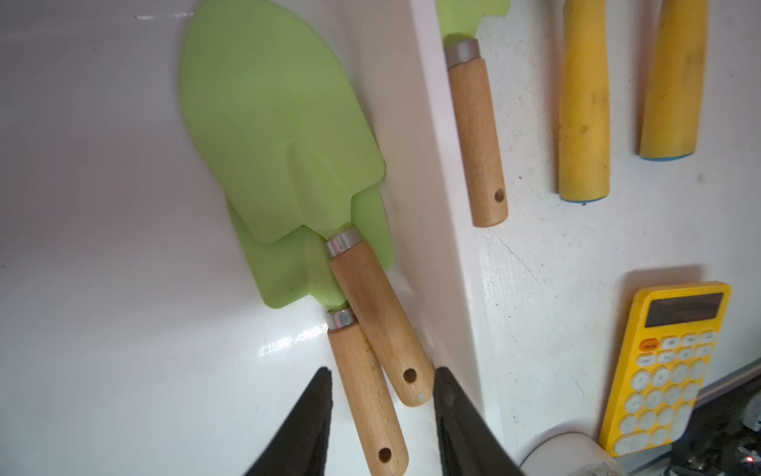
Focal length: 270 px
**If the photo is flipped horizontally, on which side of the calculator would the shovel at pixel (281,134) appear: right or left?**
right

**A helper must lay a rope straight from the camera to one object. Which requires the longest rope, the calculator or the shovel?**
the calculator

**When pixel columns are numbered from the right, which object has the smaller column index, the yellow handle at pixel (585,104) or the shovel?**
the yellow handle

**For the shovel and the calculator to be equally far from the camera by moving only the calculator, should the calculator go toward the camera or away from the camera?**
toward the camera

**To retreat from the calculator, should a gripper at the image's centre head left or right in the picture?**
left

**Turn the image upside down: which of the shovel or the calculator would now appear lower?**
the shovel

